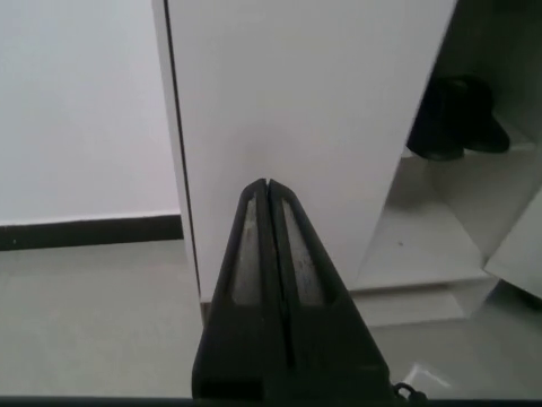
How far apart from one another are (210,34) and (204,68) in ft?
0.079

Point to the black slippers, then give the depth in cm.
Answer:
[455, 119], 48.9 cm

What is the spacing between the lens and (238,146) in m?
0.322

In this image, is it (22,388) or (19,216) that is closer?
(22,388)

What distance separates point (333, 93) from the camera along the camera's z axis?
0.309m

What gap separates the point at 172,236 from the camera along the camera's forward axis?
702 millimetres

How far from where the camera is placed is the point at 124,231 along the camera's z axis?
67.4 cm

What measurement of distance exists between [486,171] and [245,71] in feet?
1.442

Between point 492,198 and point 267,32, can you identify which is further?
point 492,198

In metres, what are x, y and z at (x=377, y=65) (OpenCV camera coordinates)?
(0.083, -0.109, 0.301)

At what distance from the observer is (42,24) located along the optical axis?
44.4 centimetres

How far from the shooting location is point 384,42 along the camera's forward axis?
290mm

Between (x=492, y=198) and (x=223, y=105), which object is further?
(x=492, y=198)

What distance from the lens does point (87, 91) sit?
50.6cm

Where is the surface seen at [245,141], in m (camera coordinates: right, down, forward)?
(-0.023, -0.053, 0.320)

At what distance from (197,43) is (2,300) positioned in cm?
59.5

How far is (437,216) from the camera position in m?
0.639

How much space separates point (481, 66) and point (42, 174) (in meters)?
0.700
